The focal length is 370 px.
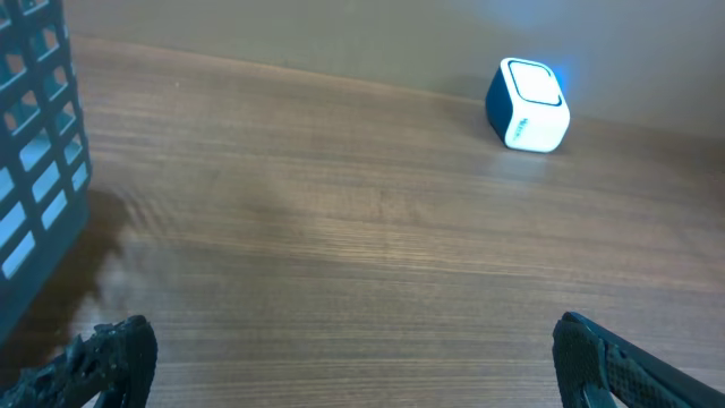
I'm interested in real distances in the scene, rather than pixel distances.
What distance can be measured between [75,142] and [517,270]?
0.368 meters

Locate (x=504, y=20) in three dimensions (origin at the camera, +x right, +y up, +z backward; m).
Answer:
(0.213, 0.279, -0.552)

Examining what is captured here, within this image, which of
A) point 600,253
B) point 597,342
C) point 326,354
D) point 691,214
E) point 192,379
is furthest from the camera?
point 691,214

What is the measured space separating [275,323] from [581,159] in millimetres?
501

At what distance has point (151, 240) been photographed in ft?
0.940

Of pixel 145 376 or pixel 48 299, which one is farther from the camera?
pixel 48 299

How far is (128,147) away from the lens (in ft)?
1.189

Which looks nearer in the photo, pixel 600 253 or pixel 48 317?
pixel 48 317

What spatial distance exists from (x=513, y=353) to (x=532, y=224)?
16.8 cm

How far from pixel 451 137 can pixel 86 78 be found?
46.8 cm

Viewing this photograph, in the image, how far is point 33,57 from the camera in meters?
0.191

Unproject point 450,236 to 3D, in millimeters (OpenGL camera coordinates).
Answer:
(84, -30, -359)

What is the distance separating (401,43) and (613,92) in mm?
393

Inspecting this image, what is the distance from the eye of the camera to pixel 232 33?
0.541 meters

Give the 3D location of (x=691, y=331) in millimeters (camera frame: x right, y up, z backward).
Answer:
(293, -113, -325)

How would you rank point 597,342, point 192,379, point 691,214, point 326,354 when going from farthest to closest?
point 691,214
point 326,354
point 192,379
point 597,342

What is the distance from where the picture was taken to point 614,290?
1.135ft

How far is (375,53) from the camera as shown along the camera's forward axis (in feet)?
1.883

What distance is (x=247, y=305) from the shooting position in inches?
10.30

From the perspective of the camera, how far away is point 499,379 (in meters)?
0.256

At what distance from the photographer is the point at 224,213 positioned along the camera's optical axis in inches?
12.72

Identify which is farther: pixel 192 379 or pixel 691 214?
pixel 691 214

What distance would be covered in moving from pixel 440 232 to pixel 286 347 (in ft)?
0.600
